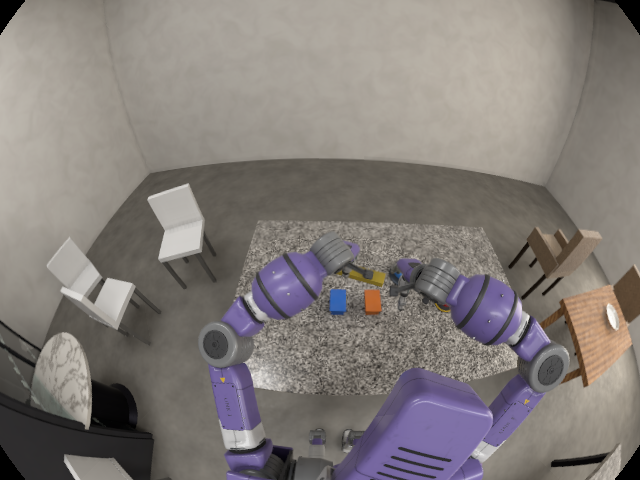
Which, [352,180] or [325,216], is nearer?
[325,216]

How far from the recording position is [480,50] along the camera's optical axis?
192.7cm

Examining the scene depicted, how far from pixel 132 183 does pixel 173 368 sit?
3.811 meters

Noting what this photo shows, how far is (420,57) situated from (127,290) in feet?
14.089

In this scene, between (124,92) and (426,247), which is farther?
(124,92)

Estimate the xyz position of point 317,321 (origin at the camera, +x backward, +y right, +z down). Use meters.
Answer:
(-0.998, -0.011, 0.371)

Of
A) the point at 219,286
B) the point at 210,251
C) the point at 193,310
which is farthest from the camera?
the point at 210,251

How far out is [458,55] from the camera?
2095 millimetres

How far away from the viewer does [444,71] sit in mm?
2337

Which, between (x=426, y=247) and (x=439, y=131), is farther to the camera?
(x=439, y=131)

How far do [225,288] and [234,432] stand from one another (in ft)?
6.083

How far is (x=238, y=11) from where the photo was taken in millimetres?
1845

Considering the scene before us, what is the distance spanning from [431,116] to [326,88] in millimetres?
1664

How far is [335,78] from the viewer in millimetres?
2653

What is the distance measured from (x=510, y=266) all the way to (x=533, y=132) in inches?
119.03

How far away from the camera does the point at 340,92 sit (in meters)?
2.807

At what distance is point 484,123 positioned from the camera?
9.169ft

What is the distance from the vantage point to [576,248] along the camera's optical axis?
104.2 centimetres

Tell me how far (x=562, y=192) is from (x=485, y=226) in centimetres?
312.0

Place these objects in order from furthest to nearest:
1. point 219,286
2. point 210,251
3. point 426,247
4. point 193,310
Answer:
point 210,251, point 219,286, point 193,310, point 426,247

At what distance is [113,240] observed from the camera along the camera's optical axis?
2.493 meters

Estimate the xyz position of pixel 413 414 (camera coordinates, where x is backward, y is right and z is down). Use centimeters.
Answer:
(-16.9, 9.4, 17.5)

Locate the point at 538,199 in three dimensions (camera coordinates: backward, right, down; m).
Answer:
(-3.002, 4.311, -0.799)
